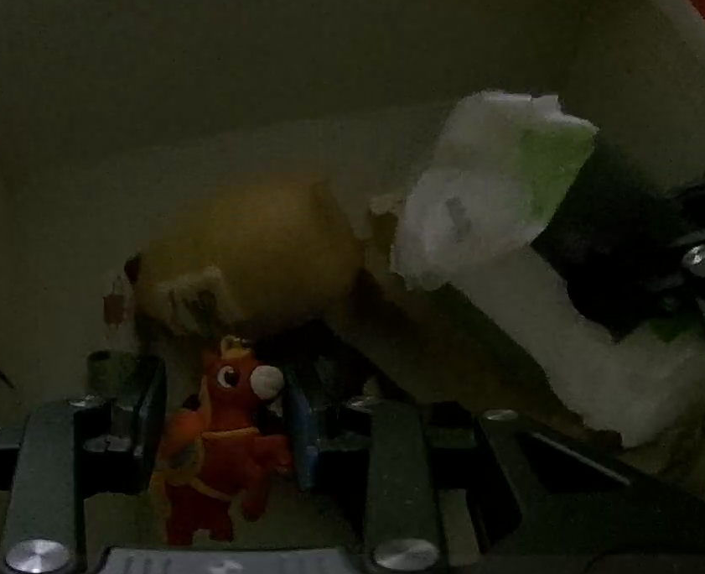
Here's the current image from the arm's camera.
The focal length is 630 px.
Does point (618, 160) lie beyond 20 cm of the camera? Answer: No.
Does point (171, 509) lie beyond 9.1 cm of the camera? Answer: Yes.
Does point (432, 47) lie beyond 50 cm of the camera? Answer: No.
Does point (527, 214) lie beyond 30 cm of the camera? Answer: No.
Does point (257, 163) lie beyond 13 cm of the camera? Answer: Yes.
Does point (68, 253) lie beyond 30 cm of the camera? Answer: No.
